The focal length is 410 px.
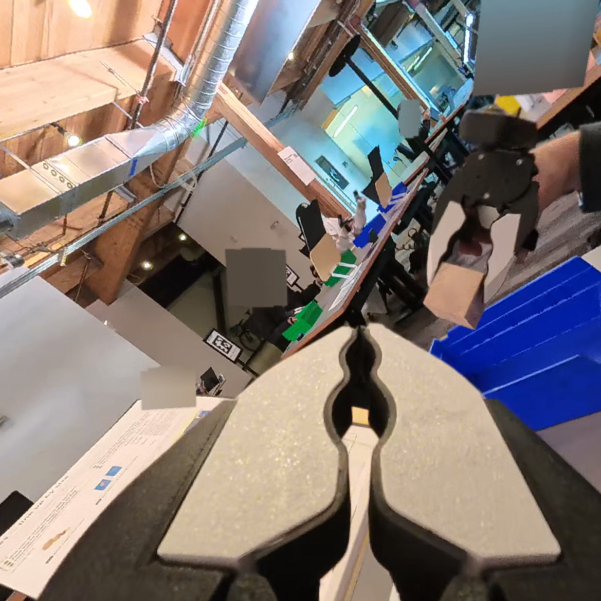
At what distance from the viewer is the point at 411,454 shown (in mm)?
74

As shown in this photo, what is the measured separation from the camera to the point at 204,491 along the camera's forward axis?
7.2cm

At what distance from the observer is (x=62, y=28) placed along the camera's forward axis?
3803 mm

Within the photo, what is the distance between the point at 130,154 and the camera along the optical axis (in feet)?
13.455

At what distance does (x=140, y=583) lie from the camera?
58 millimetres

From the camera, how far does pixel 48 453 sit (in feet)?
13.153

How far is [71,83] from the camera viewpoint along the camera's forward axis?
389.2 cm

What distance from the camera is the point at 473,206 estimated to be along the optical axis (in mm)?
435
